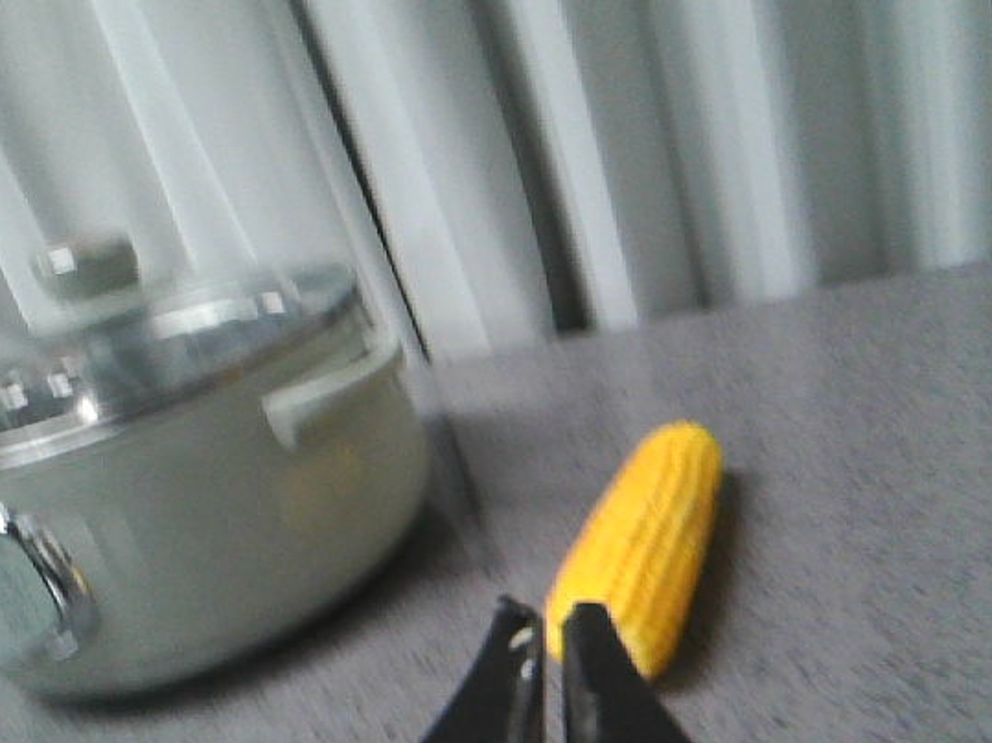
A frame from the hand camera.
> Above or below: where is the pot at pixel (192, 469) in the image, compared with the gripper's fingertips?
Above.
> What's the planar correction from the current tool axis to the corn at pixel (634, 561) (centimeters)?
3.6 cm right, then 9.8 cm down.
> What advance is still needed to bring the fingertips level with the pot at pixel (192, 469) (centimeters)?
22.6 cm.
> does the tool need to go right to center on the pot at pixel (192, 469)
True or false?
False.
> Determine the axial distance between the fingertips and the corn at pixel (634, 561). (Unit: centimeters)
20.0 cm.
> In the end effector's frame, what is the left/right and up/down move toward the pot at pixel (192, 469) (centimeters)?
13.4 cm left, then 7.0 cm down.
